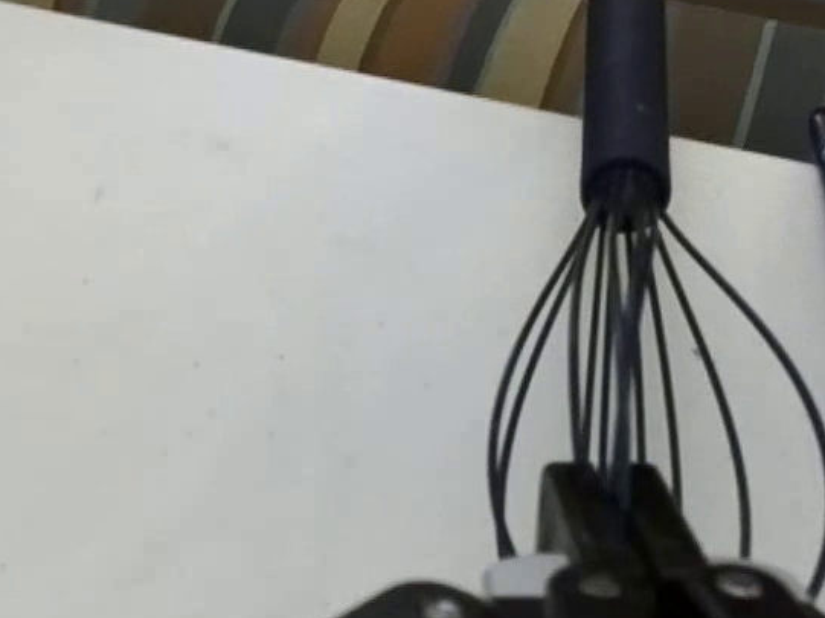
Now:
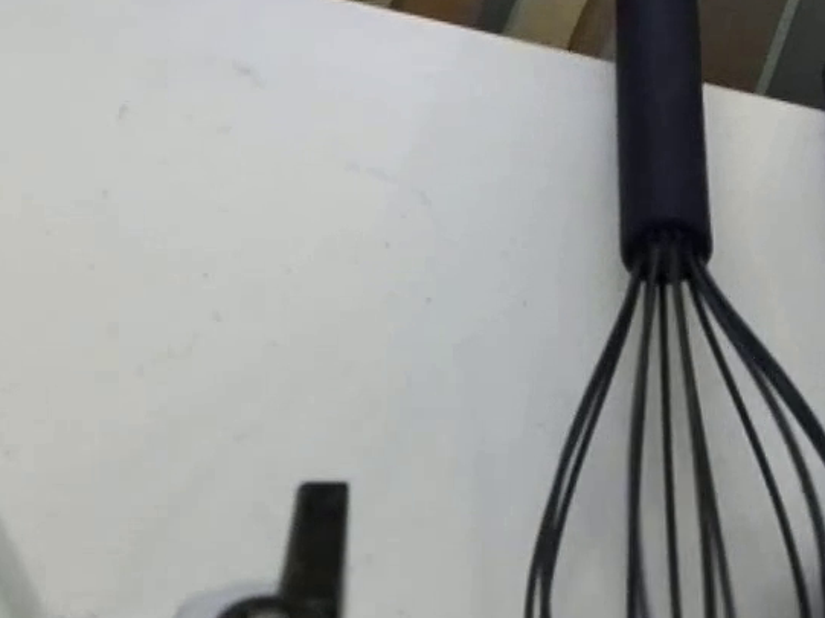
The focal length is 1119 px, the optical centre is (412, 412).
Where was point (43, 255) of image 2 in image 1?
[20, 350]
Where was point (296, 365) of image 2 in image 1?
[289, 458]
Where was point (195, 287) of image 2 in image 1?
[180, 378]
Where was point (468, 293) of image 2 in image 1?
[462, 373]
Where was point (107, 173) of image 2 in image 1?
[82, 258]
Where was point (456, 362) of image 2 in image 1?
[454, 447]
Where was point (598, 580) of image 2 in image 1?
out of view
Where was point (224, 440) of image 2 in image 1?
[219, 542]
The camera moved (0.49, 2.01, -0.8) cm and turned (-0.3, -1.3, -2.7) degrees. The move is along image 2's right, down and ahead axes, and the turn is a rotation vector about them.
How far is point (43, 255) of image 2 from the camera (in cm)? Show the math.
In image 1: (20, 350)
Lens distortion: small
Corrected for the turn = (20, 350) rotated by (0.3, 1.3, 2.7) degrees = (52, 327)
Parallax in y = 327 - 255 = 72 px
Pixels from centre = 327 - 412 = -85 px
Depth = (focal length · move down - pixels from centre · move ahead) / parallax = (1119 · 2.01 - (-85) · (-0.8)) / 72 = (2249.19 - 68) / 72 = 2181.19 / 72 = 30.3 cm
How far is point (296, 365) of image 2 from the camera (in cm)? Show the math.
In image 1: (289, 458)
Lens distortion: small
Corrected for the turn = (289, 458) rotated by (0.3, 1.3, 2.7) degrees = (313, 447)
Parallax in y = 447 - 365 = 82 px
Pixels from centre = 447 - 412 = 35 px
Depth = (focal length · move down - pixels from centre · move ahead) / parallax = (1119 · 2.01 - 35 · (-0.8)) / 82 = (2249.19 - (-28)) / 82 = 2277.19 / 82 = 27.8 cm
